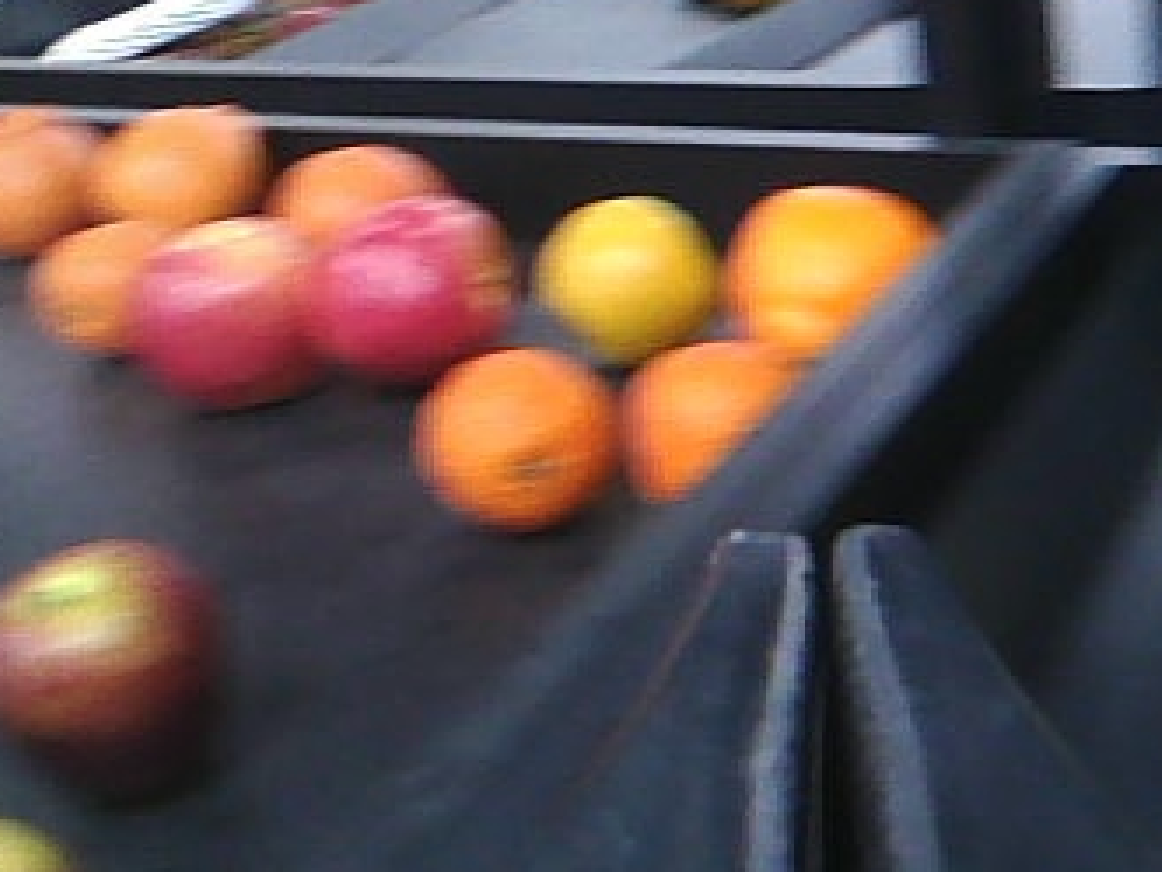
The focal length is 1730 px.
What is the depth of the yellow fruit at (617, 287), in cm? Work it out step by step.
Physical span ≈ 7.9 cm
Edges: (574, 331), (688, 218)
Span in pixels = sqrt((688 - 574)^2 + (331 - 218)^2) = 161 px
Distance = focal length * physical span / span in pixels = 1730 * 7.9 / 161 = 84.9 cm
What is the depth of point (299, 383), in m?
0.880
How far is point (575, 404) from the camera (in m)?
0.711
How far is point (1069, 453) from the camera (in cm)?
70.4
